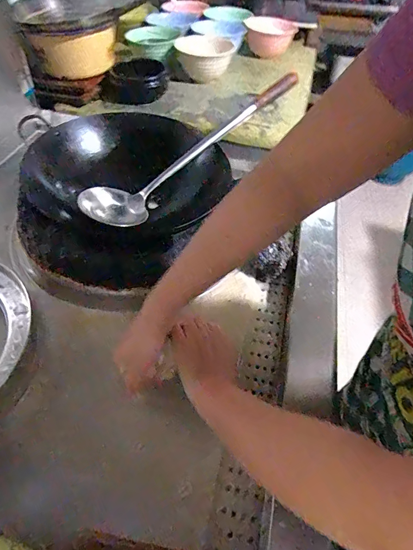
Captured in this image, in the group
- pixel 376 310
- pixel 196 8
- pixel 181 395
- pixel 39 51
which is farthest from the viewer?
pixel 376 310

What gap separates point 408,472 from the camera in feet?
1.231

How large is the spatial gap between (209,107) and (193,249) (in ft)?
2.031

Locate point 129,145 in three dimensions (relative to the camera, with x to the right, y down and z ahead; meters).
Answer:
(-0.145, -0.243, 0.665)

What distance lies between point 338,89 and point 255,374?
366mm

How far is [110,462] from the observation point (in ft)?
1.398

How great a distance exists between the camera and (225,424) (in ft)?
1.523

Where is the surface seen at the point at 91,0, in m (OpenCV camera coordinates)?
(-0.332, -0.797, 1.016)

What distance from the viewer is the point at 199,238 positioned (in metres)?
0.385

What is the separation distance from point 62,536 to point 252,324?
1.154 feet

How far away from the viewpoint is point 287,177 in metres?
0.346

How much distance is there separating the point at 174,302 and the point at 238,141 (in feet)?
1.745

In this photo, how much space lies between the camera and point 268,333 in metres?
0.555

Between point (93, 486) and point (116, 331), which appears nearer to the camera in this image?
point (93, 486)

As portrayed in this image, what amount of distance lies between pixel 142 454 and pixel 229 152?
2.073ft

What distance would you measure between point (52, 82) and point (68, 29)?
131 millimetres

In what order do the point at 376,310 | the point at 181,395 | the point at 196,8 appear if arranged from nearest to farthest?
the point at 181,395
the point at 196,8
the point at 376,310

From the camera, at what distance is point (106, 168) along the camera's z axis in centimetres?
65.2

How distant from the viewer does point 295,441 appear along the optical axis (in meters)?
0.441

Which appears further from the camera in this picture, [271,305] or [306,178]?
[271,305]

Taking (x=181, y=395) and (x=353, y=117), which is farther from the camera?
(x=181, y=395)

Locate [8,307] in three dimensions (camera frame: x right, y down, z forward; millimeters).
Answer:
(-280, 46, 498)

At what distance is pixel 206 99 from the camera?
892mm
